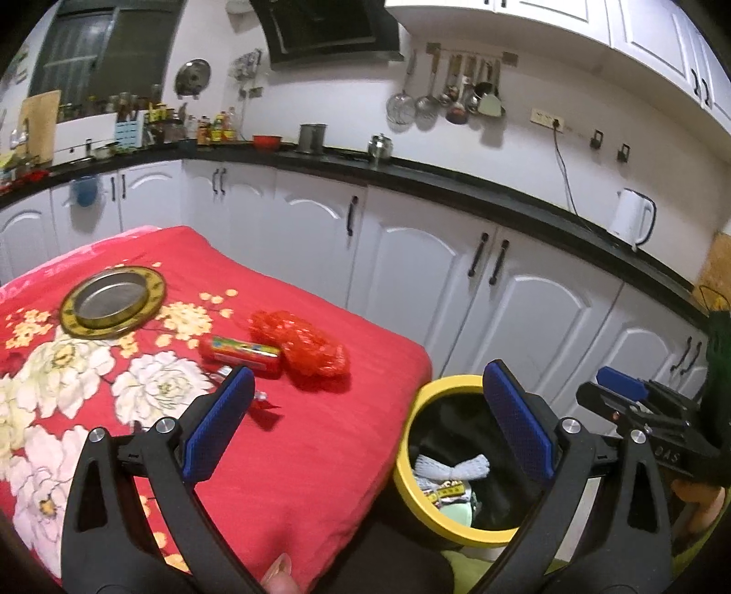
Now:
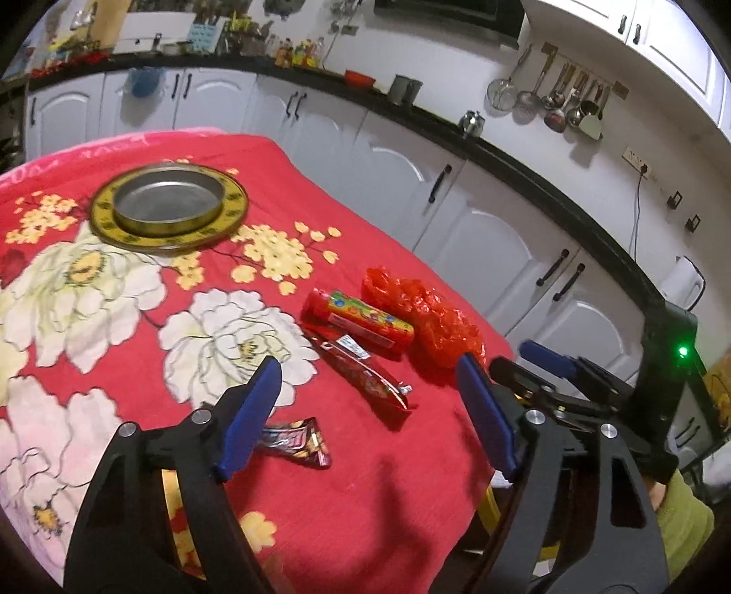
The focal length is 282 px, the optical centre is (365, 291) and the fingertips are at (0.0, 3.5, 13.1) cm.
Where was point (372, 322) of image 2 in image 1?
[243, 353]
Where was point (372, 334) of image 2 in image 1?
[247, 362]
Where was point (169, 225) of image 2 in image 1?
[112, 316]
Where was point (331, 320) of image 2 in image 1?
[216, 358]
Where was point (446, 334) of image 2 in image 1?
[293, 348]
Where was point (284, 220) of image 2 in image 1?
[192, 294]
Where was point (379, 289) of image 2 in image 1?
[253, 327]
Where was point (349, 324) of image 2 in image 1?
[229, 358]
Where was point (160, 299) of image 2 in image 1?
[111, 366]
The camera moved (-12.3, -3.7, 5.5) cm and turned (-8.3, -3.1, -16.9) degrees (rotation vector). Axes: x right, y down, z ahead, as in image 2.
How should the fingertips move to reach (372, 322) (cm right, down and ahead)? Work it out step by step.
Match in image 1: (243, 353)
Lens distortion: too large to triangulate
Depth by eye ≈ 21.9 cm
Right of the camera = (x - centre x) · depth / focal length = (372 - 365) · 21.9 / 282 = 0.5 cm
Down from the camera = (y - centre y) · depth / focal length = (322 - 291) · 21.9 / 282 = 2.4 cm
From the fingertips = (right, down, depth) - fingertips = (0.5, 2.4, 21.9) - (0.0, 3.5, 13.1) = (0.5, -1.1, 8.8) cm
Would the fingertips close on that exact spot? no
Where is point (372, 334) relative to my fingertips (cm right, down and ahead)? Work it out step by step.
Match in image 1: (247, 362)
Lens distortion: too large to triangulate
Depth by eye ≈ 22.2 cm
Right of the camera = (x - centre x) · depth / focal length = (372 - 365) · 22.2 / 282 = 0.6 cm
Down from the camera = (y - centre y) · depth / focal length = (334 - 291) · 22.2 / 282 = 3.4 cm
From the fingertips = (right, down, depth) - fingertips = (0.6, 3.4, 22.2) - (0.0, 3.5, 13.1) = (0.6, -0.1, 9.1) cm
Would the fingertips close on that exact spot? no
